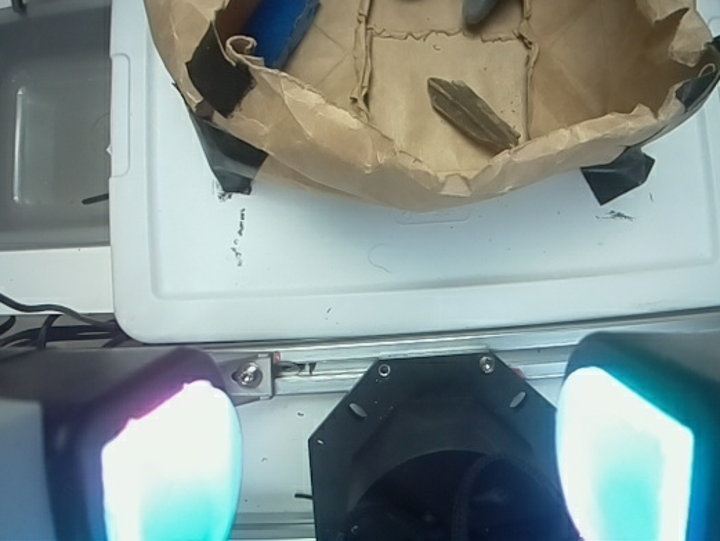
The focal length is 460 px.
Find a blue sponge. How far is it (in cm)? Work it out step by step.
Location: (281, 21)
Endpoints: (259, 4), (303, 34)
Apparent size = √((303 - 259)² + (34 - 4)²) = 53 px
Physical size ≈ 3.1 cm
Distance from the camera = focal length × physical size / apparent size = 460 × 3.1 / 53 = 26.9 cm
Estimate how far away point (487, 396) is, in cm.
25.2
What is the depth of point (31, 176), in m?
0.350
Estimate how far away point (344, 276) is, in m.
0.282
